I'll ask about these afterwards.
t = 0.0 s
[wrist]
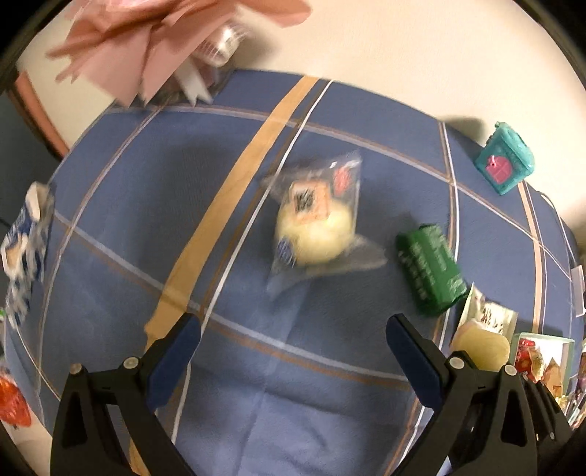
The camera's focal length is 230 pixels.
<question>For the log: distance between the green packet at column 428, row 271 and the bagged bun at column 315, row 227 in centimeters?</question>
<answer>Close to 10.3 centimetres.</answer>
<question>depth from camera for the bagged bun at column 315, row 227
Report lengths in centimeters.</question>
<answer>Around 14.8 centimetres.</answer>
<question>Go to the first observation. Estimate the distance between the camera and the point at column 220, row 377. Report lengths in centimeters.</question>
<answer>Close to 15.1 centimetres.</answer>
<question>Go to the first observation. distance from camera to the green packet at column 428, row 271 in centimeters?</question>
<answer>It's 16.0 centimetres away.</answer>
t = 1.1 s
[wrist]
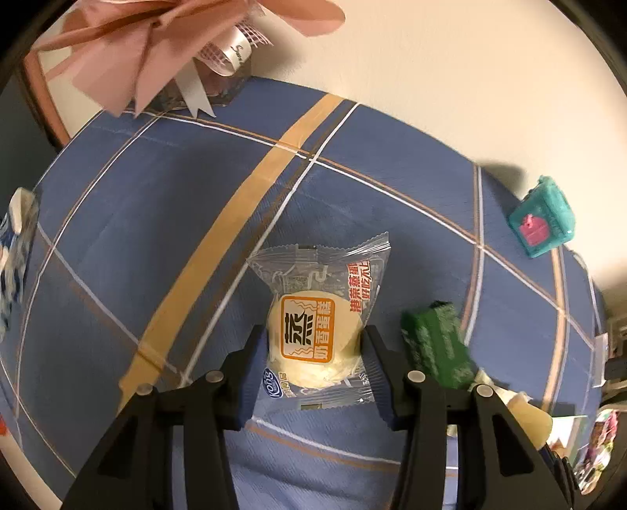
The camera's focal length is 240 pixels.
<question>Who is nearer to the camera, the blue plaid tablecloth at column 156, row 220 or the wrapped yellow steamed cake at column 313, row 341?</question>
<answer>Going with the wrapped yellow steamed cake.</answer>
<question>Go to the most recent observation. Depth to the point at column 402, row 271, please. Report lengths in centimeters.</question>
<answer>Looks like 19.5 centimetres.</answer>
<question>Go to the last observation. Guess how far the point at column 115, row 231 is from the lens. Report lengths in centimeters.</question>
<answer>17.6 centimetres, roughly.</answer>
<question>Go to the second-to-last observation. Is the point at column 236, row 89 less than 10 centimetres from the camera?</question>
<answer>no</answer>
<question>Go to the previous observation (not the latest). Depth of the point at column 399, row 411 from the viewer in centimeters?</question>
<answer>14.1 centimetres or so.</answer>
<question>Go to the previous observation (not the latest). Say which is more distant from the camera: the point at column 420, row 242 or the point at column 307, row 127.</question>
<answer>My answer is the point at column 307, row 127.</answer>
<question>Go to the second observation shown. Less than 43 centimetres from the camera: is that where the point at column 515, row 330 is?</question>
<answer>yes</answer>
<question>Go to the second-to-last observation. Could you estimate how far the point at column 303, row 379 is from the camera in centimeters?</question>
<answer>I'd say 15.3 centimetres.</answer>
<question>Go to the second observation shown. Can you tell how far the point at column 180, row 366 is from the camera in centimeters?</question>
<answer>14.8 centimetres.</answer>
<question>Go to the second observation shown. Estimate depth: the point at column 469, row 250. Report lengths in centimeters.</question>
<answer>About 21.3 centimetres.</answer>
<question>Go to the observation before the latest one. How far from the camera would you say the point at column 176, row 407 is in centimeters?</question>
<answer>Roughly 13.8 centimetres.</answer>
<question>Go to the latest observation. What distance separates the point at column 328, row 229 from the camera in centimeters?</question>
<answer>Maybe 20.0 centimetres.</answer>
